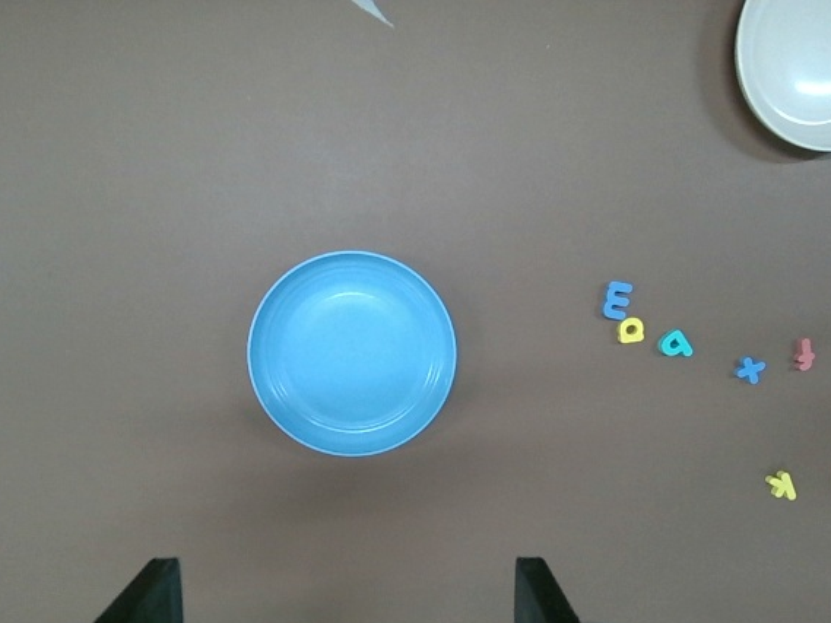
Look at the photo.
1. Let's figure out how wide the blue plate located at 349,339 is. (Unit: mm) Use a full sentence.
The true width of the blue plate located at 349,339 is 196 millimeters.
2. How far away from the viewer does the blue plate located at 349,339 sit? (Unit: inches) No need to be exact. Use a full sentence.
From where the picture was taken, the blue plate located at 349,339 is about 22 inches away.
